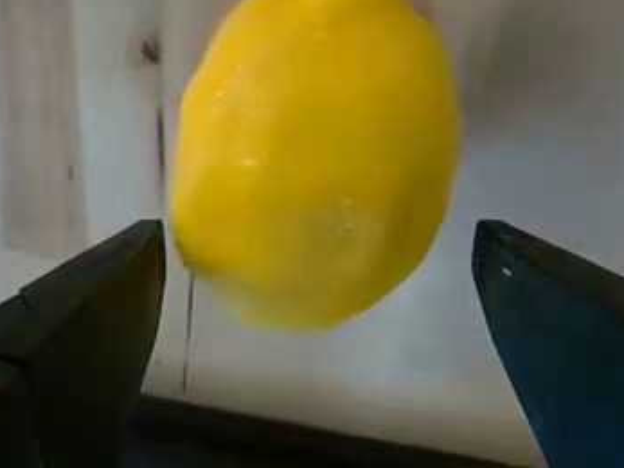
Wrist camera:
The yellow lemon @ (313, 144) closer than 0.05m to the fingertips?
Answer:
Yes
